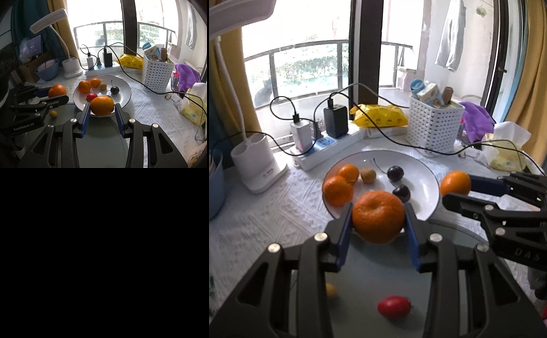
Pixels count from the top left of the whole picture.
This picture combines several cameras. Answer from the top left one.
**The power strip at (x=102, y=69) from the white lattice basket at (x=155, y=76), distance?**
9.1 inches

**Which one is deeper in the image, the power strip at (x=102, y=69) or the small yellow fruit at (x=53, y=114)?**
the power strip

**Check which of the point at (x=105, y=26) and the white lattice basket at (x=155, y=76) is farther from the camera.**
the point at (x=105, y=26)

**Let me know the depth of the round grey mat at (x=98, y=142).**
5.7 inches

